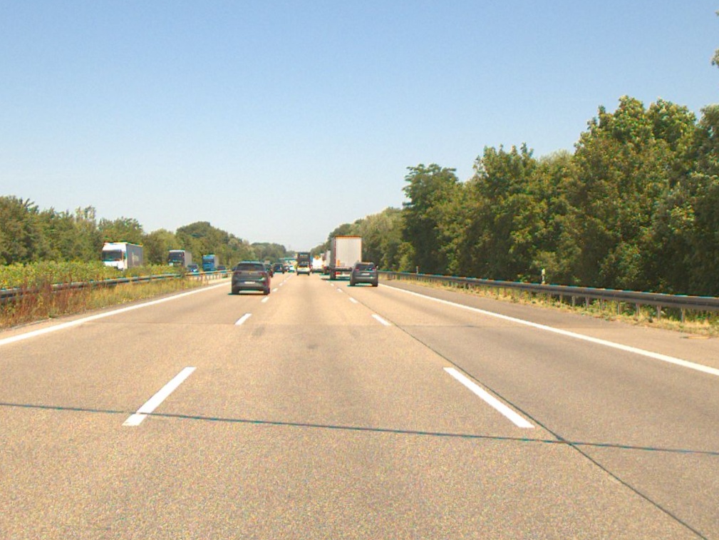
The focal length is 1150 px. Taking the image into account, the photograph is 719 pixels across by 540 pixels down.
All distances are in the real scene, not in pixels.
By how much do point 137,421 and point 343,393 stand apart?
3062 mm

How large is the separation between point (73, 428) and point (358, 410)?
2934 millimetres

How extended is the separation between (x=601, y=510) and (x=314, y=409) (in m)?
4.97

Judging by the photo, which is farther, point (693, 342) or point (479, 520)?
point (693, 342)

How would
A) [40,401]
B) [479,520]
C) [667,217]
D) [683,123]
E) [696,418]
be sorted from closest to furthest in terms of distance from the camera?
[479,520] < [696,418] < [40,401] < [667,217] < [683,123]

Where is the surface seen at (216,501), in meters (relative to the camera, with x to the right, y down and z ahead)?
(-0.90, 1.39, 7.24)

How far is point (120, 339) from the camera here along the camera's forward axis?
71.3ft

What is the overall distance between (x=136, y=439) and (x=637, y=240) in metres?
41.5

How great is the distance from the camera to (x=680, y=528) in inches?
262

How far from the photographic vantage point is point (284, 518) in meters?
6.78

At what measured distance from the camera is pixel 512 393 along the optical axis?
523 inches

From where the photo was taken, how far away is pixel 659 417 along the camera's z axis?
37.2ft

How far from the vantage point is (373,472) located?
823 cm

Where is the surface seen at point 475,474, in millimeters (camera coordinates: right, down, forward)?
(830, 1386, 8262)

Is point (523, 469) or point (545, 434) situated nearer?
point (523, 469)

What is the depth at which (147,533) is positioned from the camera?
6.25 meters

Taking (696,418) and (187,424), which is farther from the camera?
(696,418)

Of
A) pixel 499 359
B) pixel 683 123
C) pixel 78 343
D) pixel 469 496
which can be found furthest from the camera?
pixel 683 123

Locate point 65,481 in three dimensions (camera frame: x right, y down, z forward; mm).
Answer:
(-1971, 1345, 7672)

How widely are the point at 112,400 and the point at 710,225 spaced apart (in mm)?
31030

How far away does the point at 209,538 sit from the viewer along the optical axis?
20.5 feet

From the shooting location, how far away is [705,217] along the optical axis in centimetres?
3879

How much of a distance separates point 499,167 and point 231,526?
235 feet
